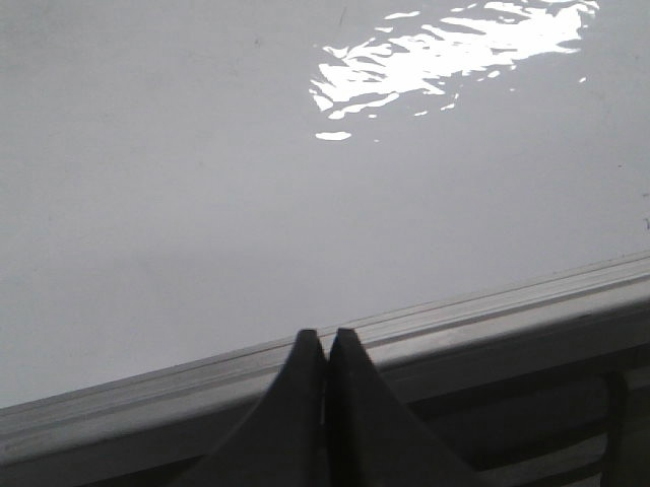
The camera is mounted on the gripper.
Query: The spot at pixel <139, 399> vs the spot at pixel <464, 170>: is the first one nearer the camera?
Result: Yes
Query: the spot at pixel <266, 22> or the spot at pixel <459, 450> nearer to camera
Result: The spot at pixel <459, 450>
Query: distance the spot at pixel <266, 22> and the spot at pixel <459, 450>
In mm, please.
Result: 190 mm
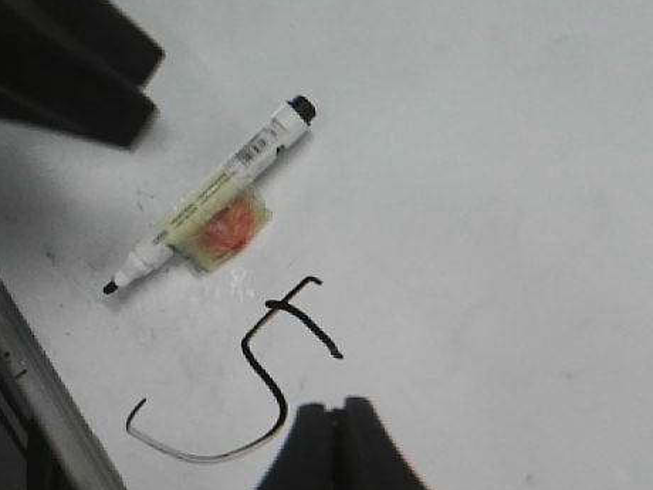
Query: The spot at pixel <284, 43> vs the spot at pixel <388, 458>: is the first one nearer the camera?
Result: No
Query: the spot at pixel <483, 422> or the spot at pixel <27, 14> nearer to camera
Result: The spot at pixel <27, 14>
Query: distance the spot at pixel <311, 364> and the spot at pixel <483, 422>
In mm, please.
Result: 79 mm
